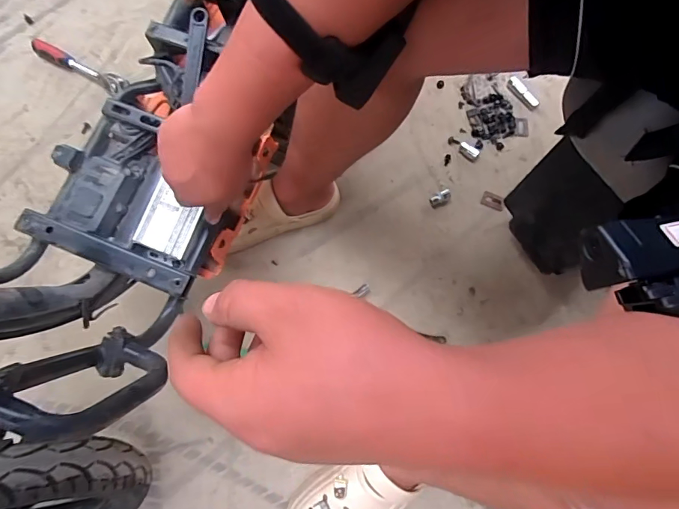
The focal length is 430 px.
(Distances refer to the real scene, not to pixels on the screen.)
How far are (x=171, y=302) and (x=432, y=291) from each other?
0.458 meters

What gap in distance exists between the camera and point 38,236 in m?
0.507

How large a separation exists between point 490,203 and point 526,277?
6.12 inches

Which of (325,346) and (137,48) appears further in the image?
(137,48)

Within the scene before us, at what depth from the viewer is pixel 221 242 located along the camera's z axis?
0.562m

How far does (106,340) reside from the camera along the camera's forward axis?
0.399m

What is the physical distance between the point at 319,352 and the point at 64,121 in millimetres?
955

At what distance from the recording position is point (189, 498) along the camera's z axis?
664 millimetres

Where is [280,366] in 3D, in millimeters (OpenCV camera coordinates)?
(-23, 44, 169)

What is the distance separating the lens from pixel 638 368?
0.157 metres

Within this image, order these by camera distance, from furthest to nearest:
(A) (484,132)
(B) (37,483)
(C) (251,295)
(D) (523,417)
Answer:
(A) (484,132) → (B) (37,483) → (C) (251,295) → (D) (523,417)

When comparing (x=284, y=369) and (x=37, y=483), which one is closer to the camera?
(x=284, y=369)

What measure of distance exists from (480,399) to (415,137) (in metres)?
0.778

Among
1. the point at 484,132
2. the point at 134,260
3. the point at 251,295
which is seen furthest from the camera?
the point at 484,132

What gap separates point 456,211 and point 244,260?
40.8 cm

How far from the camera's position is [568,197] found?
65.1cm

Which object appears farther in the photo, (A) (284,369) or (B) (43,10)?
(B) (43,10)

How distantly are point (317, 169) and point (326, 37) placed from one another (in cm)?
30.9

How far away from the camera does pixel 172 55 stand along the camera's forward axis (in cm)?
59.4

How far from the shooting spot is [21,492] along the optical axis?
392mm

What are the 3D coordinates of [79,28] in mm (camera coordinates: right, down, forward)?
(-575, -499, 936)

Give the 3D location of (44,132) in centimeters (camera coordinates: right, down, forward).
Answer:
(-60.1, -24.8, 86.1)

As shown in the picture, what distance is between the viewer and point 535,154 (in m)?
0.863
